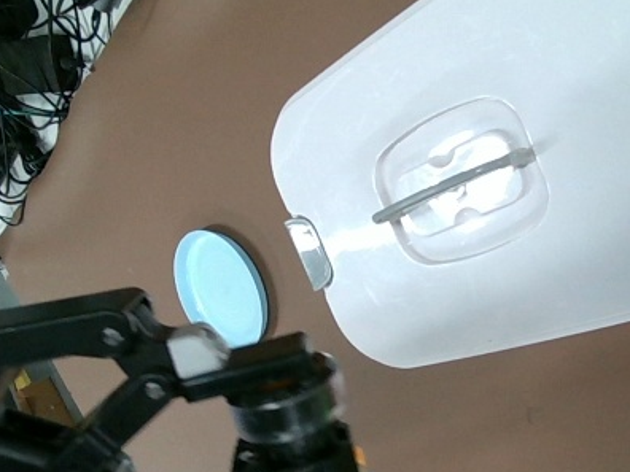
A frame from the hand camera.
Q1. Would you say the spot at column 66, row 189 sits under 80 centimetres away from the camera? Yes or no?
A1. no

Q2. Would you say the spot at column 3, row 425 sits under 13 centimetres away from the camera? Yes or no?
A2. no

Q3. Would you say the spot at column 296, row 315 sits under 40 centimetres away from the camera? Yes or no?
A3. no

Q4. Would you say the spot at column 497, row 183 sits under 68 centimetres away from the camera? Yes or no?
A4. yes

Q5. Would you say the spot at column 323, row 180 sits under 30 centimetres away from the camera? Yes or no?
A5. no

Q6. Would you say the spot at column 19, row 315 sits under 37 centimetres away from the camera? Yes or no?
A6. yes

